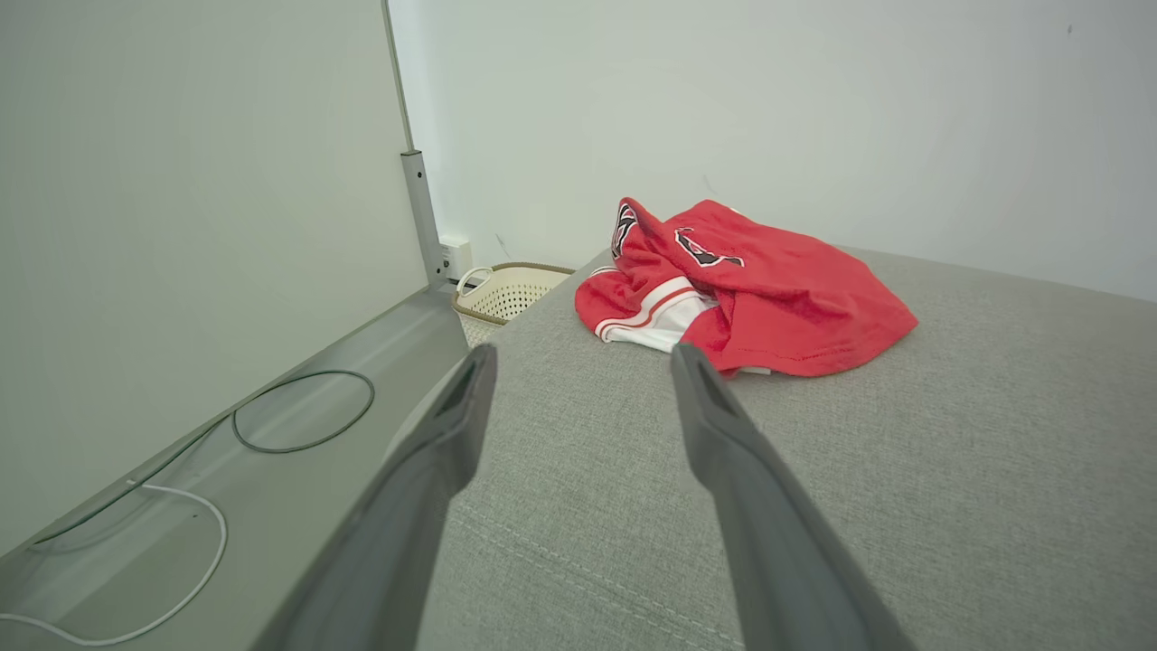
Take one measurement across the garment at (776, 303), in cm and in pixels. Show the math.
True size ≈ 21.1 cm
Edges: (613, 258), (901, 339)
Size in the image = √((901 - 613)² + (339 - 258)²) = 299 px
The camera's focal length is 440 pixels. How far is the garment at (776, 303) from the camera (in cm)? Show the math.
Distance = focal length · true size / size in the image = 440 · 21.1 / 299 = 31.1 cm
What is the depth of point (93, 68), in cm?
46.0
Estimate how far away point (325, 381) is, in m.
0.841
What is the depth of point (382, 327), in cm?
97.8
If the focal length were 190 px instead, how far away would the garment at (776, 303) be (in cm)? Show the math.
Distance = focal length · true size / size in the image = 190 · 21.1 / 299 = 13.4 cm
